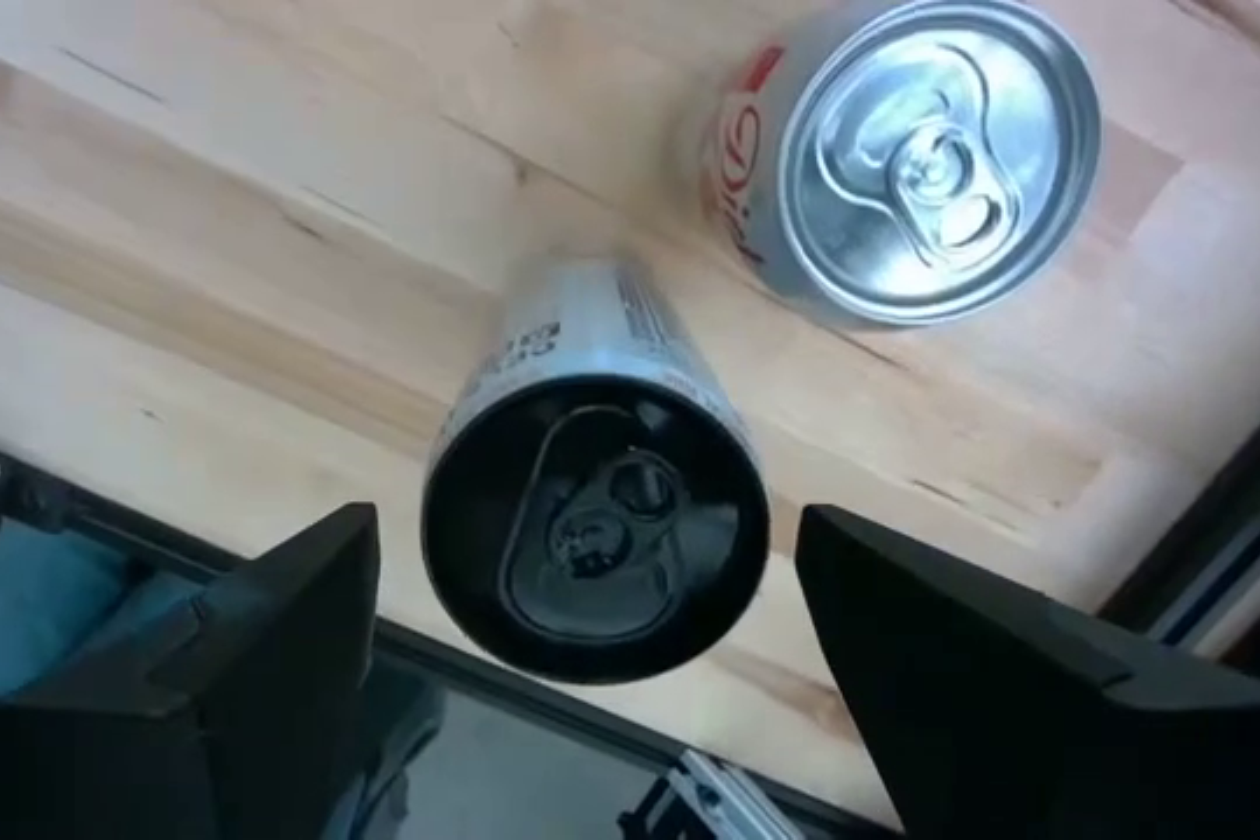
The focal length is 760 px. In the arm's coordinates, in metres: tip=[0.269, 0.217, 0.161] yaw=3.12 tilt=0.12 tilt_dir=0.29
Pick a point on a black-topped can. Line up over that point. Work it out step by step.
Black-topped can: pixel (596, 488)
Where the gripper would land: (609, 530)
Error right in the image ~ -0.002 m
Error up in the image ~ 0.007 m
Image right, in the arm's axes = (cos(yaw), sin(yaw)) = (cos(3.12), sin(3.12)) = (-1.000, 0.022)
Image up, in the arm's axes = (-sin(yaw), cos(yaw)) = (-0.022, -1.000)
Move = error right * image right + error up * image up = -0.002 * (-1.000, 0.022) + 0.007 * (-0.022, -1.000) = (0.002, -0.007) m
Target = tip + move = (0.269, 0.217) + (0.002, -0.007) = (0.271, 0.210) m
Distance to move = sqrt(0.002**2 + (-0.007)**2) = 0.007 m
Already lined up (within 0.02 m)? 0.007 < 0.02, so yes
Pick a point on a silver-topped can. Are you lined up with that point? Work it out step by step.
Silver-topped can: pixel (906, 155)
Where the gripper would land: (609, 530)
Error right in the image ~ 0.047 m
Error up in the image ~ 0.051 m
Image right, in the arm's axes = (cos(yaw), sin(yaw)) = (cos(3.12), sin(3.12)) = (-1.000, 0.022)
Image up, in the arm's axes = (-sin(yaw), cos(yaw)) = (-0.022, -1.000)
Move = error right * image right + error up * image up = 0.047 * (-1.000, 0.022) + 0.051 * (-0.022, -1.000) = (-0.048, -0.050) m
Target = tip + move = (0.269, 0.217) + (-0.048, -0.050) = (0.221, 0.167) m
Distance to move = sqrt((-0.048)**2 + (-0.050)**2) = 0.069 m
Lined up (within 0.02 m)? 0.069 >= 0.02, so no
